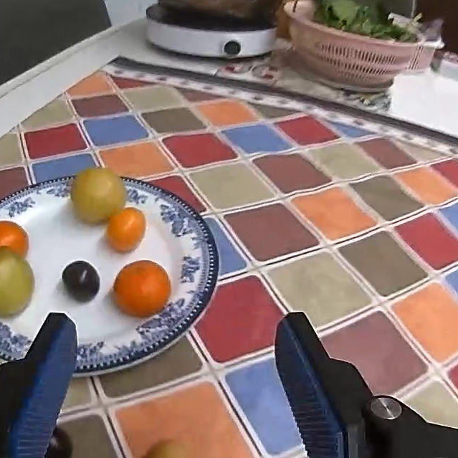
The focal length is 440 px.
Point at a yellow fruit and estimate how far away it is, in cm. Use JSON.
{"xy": [99, 190], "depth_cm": 36.1}
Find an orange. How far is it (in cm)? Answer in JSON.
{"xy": [142, 287], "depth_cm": 29.4}
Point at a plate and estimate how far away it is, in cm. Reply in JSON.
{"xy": [115, 338], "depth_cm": 28.3}
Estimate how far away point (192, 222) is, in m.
0.37
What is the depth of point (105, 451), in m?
0.23
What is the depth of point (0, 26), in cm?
78.2
